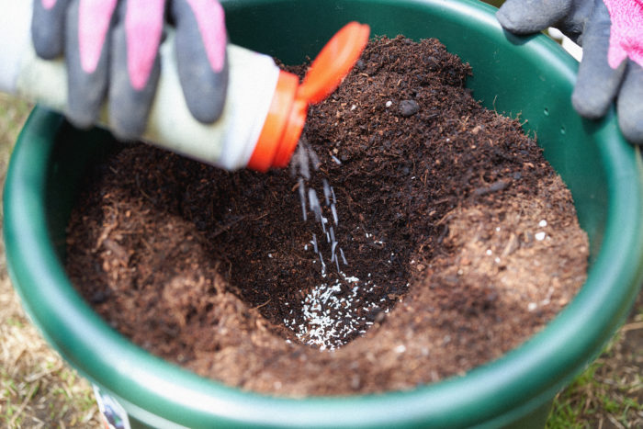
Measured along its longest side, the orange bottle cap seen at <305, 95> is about 4 inches.
